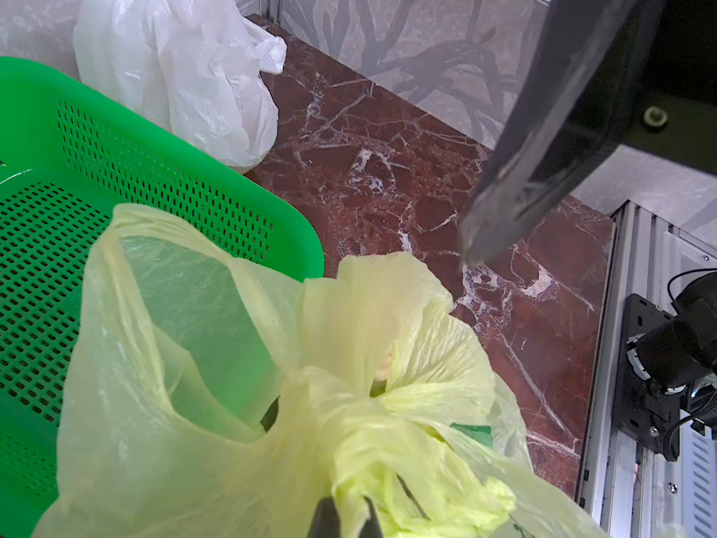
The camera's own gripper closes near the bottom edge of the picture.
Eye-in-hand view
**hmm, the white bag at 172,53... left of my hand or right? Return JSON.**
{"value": "left"}

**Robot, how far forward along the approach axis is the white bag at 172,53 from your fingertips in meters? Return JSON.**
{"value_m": 0.330}

